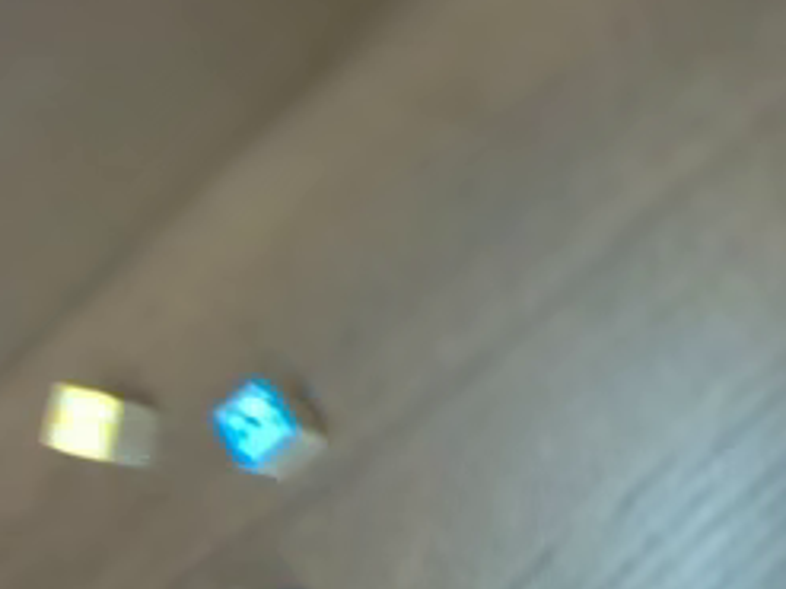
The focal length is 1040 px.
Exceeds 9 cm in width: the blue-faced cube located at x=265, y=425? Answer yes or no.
no
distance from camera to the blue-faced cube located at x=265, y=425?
I'd estimate 45.5 cm.
